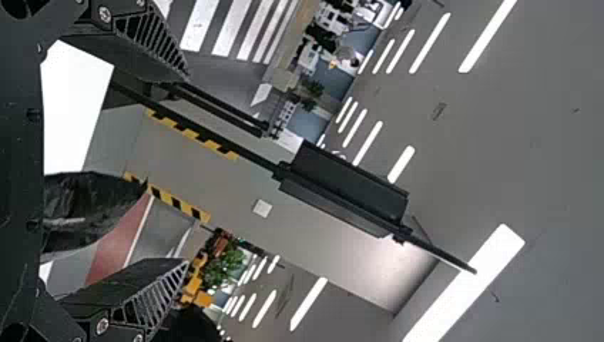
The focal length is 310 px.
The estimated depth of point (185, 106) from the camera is 104.6 in.
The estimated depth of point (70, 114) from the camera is 20.0 in.
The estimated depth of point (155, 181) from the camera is 98.3 in.
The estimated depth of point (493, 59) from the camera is 135.6 in.
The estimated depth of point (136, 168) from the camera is 97.4 in.
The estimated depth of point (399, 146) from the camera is 188.7 in.
